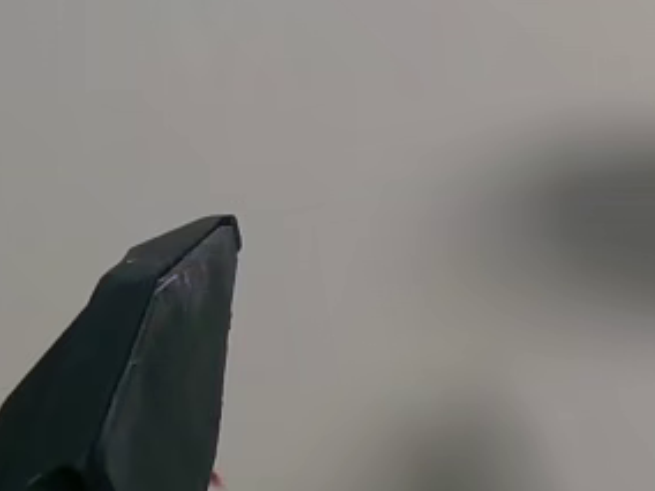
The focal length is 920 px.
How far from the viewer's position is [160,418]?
9.5cm

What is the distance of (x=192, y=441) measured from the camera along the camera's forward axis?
102 millimetres

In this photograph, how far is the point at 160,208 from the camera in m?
0.24

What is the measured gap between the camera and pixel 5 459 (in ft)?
0.26

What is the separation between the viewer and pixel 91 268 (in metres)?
0.23

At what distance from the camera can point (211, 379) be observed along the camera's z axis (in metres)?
0.11

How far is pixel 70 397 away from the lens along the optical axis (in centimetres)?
8.6

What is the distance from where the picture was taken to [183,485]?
9.9 centimetres

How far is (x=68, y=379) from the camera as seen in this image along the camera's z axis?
0.09 meters
